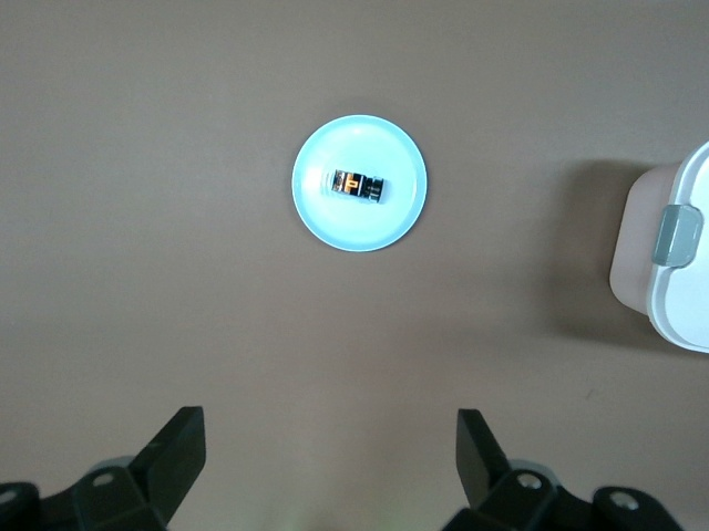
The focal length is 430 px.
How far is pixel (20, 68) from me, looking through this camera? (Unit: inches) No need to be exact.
24
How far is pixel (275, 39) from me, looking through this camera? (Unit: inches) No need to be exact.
23
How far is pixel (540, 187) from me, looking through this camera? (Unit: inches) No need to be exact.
24
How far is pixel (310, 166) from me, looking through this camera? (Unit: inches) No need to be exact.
23
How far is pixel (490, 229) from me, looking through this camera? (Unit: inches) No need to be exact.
24
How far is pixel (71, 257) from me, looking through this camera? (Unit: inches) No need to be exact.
25
